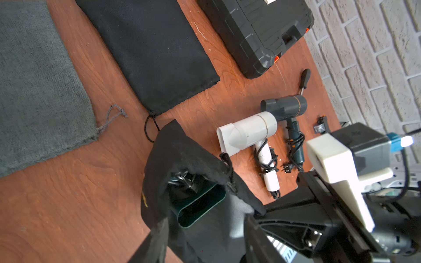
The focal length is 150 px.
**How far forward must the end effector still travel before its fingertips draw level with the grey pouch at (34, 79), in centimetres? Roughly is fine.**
18 centimetres.

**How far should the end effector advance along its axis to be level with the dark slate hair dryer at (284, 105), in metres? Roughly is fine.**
0.34 metres.

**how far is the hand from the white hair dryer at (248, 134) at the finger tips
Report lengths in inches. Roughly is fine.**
10 inches.

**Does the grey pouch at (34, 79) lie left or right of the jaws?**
Left.

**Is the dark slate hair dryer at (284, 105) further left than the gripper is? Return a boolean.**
False

